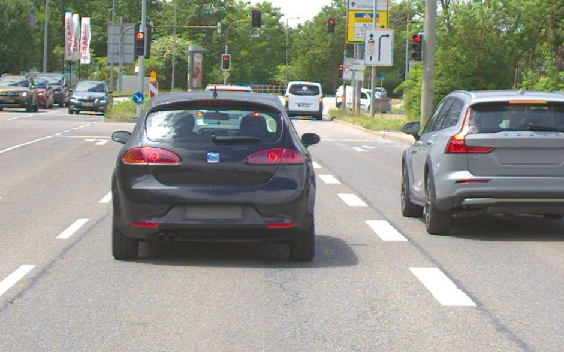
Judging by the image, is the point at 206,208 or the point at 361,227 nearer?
the point at 206,208

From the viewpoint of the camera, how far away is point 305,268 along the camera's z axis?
56.5ft

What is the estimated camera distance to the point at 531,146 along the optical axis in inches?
774

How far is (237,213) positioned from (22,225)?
601 centimetres

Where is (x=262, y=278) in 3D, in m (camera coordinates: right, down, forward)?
(-0.16, 0.81, 16.35)

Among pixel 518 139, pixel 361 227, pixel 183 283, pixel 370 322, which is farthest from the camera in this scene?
pixel 361 227

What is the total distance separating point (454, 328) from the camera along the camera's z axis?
13.0m

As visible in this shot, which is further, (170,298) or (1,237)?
(1,237)

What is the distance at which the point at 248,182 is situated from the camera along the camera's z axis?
54.2 feet

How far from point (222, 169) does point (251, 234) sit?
0.57 m

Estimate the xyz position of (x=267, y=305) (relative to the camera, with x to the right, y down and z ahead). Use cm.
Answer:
(-10, 90, 1437)

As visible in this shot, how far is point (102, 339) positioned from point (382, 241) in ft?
26.8

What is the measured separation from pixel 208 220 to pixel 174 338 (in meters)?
4.18

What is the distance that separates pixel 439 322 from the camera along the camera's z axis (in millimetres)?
13371

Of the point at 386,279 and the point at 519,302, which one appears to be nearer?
the point at 519,302

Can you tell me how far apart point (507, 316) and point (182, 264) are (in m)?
4.32

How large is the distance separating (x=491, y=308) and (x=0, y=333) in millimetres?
3663

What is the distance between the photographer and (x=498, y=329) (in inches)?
514

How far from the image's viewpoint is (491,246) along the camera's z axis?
19.6 metres

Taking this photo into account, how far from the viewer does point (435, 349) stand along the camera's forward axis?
12087mm

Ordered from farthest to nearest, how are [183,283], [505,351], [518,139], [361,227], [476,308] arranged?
[361,227] → [518,139] → [183,283] → [476,308] → [505,351]

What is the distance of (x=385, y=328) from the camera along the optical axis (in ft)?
43.0

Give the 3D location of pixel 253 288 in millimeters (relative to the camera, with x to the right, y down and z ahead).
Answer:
(-214, 841, 15451)
